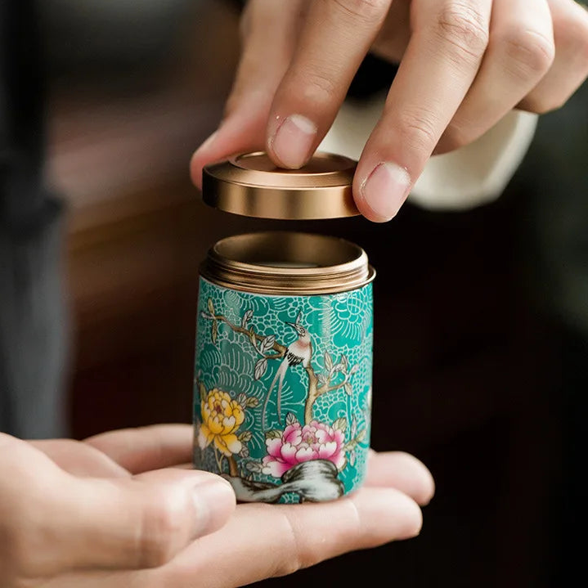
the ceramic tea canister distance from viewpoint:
361 millimetres
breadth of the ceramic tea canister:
45 millimetres
